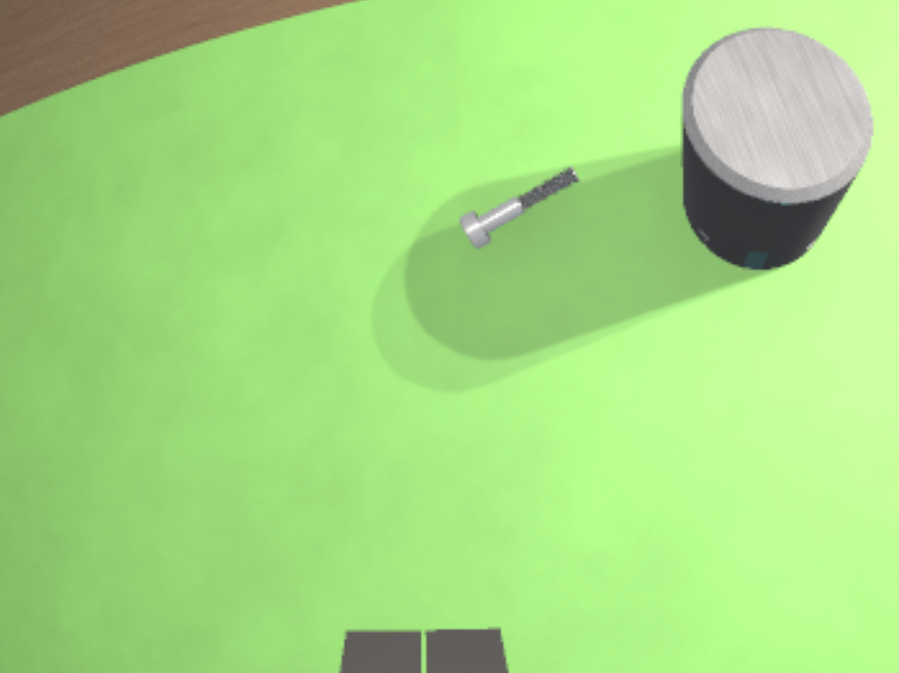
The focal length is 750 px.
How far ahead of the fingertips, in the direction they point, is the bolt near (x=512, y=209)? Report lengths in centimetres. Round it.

28 cm

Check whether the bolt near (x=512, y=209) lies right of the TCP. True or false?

True

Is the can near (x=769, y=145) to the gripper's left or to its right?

Right

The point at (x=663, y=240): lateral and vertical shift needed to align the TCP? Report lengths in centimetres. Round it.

Right: 12 cm; up: 6 cm

